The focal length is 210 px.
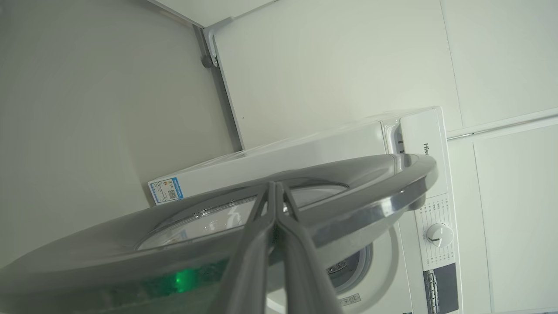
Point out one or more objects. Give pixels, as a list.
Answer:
- door (370, 192)

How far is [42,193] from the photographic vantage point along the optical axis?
1.308 ft
